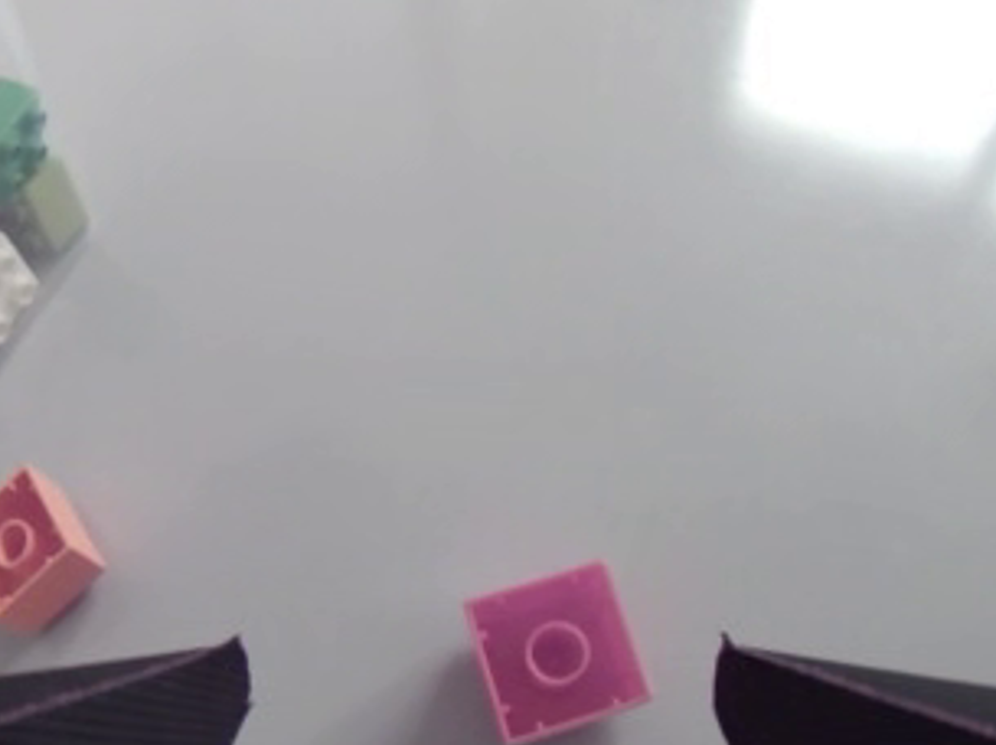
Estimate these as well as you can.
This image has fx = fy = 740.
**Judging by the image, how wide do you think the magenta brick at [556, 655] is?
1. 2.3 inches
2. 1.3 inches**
2

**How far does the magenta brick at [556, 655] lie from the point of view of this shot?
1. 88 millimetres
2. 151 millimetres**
2

